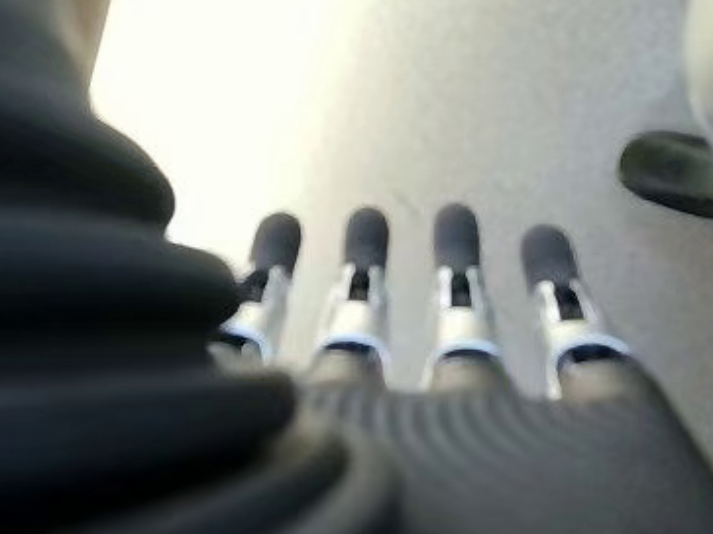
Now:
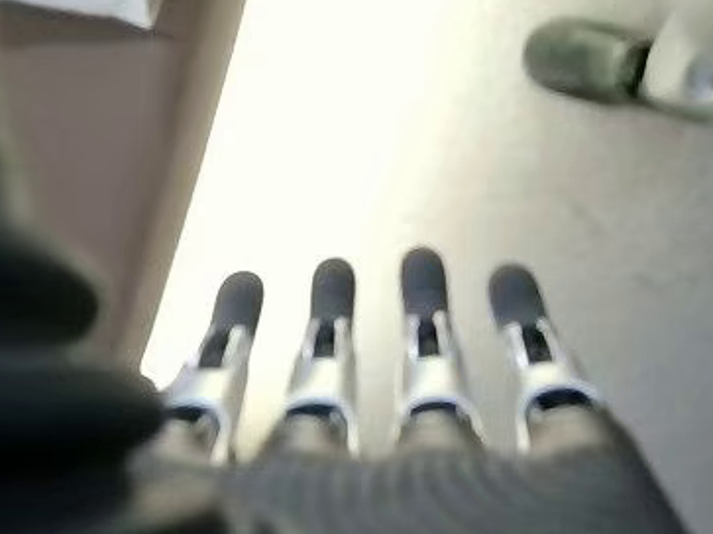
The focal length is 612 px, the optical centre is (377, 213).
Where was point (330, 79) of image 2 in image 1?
[177, 152]
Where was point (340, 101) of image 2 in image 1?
[185, 169]
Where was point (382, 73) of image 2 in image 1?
[217, 145]
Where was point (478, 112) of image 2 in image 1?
[292, 174]
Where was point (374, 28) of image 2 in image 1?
[211, 110]
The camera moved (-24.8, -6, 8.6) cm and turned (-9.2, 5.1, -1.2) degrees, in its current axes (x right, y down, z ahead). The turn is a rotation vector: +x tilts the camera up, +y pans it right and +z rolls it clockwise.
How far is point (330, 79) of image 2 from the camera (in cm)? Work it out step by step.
In image 1: (177, 152)
Lens distortion: small
Corrected for the turn = (177, 152) rotated by (9.2, -5.1, 1.2) degrees = (110, 41)
Shift in x = 110 − 330 = -220 px
Pixels from centre = 110 − 377 = -267 px
Depth = (focal length × move right − pixels from centre × move ahead) / shift = (612 × (-24.8) − (-267) × 8.6) / (-220) = (-15177.6 − (-2296.2)) / (-220) = -12881.4 / (-220) = 58.6 cm
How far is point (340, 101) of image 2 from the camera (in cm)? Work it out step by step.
In image 1: (185, 169)
Lens distortion: small
Corrected for the turn = (185, 169) rotated by (9.2, -5.1, 1.2) degrees = (119, 60)
Shift in x = 119 − 340 = -221 px
Pixels from centre = 119 − 377 = -258 px
Depth = (focal length × move right − pixels from centre × move ahead) / shift = (612 × (-24.8) − (-258) × 8.6) / (-221) = (-15177.6 − (-2218.8)) / (-221) = -12958.8 / (-221) = 58.6 cm
